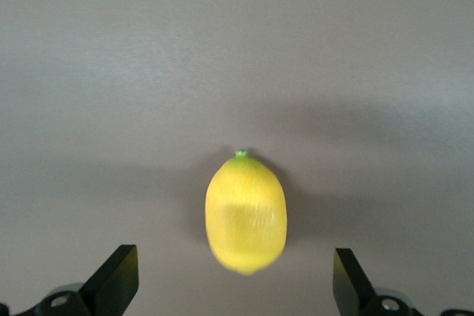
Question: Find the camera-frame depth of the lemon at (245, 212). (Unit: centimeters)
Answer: 23.3

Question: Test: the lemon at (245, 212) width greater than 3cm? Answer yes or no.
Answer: Yes

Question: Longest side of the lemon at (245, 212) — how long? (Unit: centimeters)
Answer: 9.3

